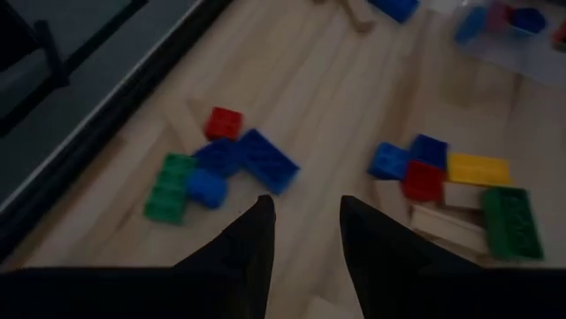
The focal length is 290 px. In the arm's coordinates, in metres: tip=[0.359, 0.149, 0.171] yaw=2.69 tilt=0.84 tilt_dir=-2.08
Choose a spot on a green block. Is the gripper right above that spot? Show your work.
Green block: at (506, 204)
Where the gripper would land: (285, 271)
Error right in the picture: about 0.202 m
Error up in the picture: about 0.053 m
Picture right, in the arm's axes = (cos(yaw), sin(yaw)) = (cos(2.69), sin(2.69)) = (-0.900, 0.436)
Picture up, in the arm's axes = (-sin(yaw), cos(yaw)) = (-0.436, -0.900)
Move = error right * picture right + error up * picture up = 0.202 * (-0.900, 0.436) + 0.053 * (-0.436, -0.900) = (-0.205, 0.040) m
Target = tip + move = (0.359, 0.149) + (-0.205, 0.040) = (0.154, 0.189) m
Distance to move = sqrt((-0.205)^2 + 0.040^2) = 0.209 m
Lined up (within 0.02 m)? 0.209 >= 0.02, so no
